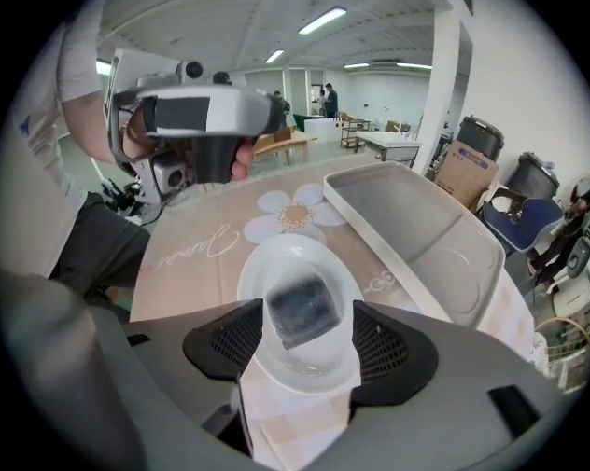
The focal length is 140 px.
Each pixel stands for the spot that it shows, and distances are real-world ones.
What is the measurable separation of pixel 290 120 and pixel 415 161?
4.00 metres

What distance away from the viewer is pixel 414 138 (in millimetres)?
1024

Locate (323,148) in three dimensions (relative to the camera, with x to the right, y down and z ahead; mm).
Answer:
(652, -2027, 2938)

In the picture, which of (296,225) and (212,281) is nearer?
(212,281)

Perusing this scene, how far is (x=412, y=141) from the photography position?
1.02 metres

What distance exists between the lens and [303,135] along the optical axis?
1.26m

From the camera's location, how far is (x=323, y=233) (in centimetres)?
20.9

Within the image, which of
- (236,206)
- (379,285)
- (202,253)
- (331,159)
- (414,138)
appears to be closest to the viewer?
(379,285)

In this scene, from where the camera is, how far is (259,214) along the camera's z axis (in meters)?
0.25

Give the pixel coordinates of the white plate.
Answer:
(252, 275)

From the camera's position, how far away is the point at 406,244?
0.17m

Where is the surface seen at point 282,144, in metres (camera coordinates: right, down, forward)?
(-0.121, -0.838, 1.157)

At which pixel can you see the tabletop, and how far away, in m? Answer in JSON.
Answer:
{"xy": [184, 254], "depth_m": 0.215}

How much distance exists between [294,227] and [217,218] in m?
0.16

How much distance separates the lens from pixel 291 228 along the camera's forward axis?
220 mm

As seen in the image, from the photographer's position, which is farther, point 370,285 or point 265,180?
point 265,180

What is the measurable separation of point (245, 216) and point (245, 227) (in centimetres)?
2.6

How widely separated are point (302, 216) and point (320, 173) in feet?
0.49

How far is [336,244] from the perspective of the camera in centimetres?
19.5
